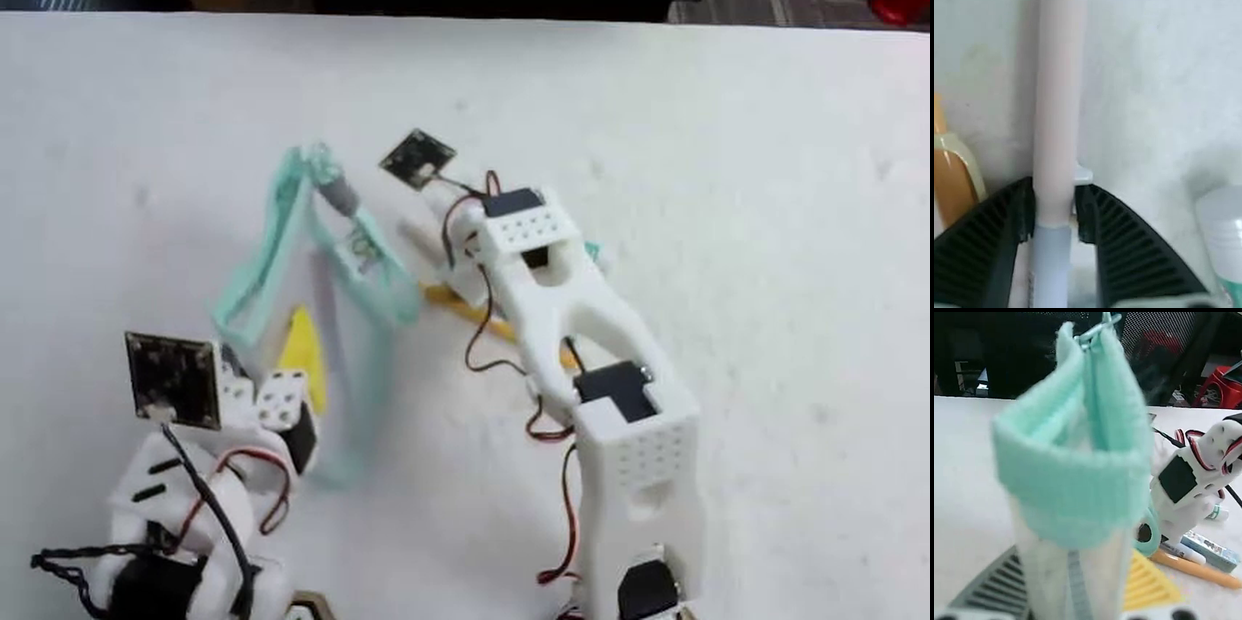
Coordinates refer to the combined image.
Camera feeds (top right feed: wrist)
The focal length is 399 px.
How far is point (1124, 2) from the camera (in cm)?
10.8
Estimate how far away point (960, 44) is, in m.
0.11
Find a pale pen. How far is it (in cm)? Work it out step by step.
Pixel: (1059, 75)
Opposite edges: (1034, 132), (1077, 134)
Size in pixels = √((1077 − 1034)² + (134 − 132)²) = 43 px
True size ≈ 1.2 cm
Distance from the camera = focal length × true size / size in pixels = 399 × 1.2 / 43 = 11.1 cm
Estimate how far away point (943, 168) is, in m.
0.11
